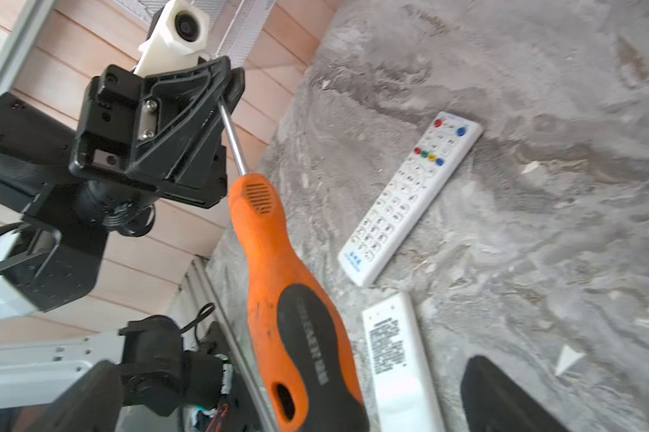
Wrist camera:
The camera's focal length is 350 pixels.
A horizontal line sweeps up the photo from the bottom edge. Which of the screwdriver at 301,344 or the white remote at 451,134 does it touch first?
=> the screwdriver
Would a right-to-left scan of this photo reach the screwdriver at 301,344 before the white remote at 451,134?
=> no
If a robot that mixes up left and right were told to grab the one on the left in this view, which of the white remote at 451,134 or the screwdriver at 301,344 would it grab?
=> the white remote
